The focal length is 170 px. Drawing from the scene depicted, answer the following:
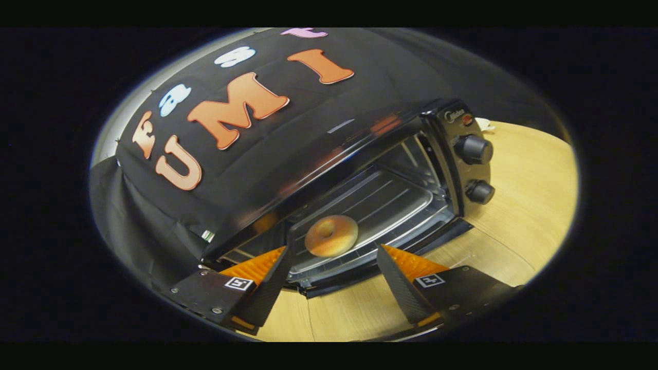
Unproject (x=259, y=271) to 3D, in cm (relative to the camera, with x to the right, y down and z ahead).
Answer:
(-5.0, 6.2, 9.4)

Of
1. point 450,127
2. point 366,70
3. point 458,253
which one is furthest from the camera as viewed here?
point 366,70

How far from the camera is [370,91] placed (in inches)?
22.97

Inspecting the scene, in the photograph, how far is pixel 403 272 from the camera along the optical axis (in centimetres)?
8.9

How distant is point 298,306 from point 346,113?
73.8cm

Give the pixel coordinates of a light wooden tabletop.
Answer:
[519,205]

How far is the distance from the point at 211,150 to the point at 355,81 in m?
0.721

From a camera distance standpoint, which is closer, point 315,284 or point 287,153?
point 315,284

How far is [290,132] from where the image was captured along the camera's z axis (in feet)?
2.090

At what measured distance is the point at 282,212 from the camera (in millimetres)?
135

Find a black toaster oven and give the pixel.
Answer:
(360, 169)

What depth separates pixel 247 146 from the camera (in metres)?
0.630

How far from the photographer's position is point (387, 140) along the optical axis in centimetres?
12.1

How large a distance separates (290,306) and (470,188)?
360 millimetres

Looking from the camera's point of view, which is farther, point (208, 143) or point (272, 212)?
point (208, 143)

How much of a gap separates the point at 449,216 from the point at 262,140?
2.283 feet

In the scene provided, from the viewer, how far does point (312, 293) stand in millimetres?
214

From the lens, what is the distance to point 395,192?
0.230 meters

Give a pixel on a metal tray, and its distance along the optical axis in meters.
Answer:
[390, 205], 0.217 meters

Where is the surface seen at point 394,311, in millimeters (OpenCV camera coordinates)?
(76, 172, 147)
